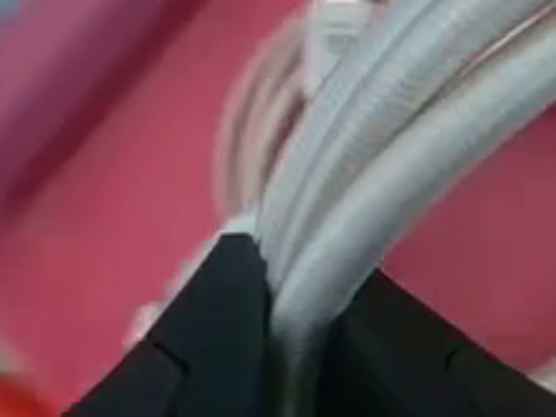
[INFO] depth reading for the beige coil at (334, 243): 8.5cm
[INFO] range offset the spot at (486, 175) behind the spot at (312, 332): 15.5cm
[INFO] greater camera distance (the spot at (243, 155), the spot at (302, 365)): The spot at (243, 155)
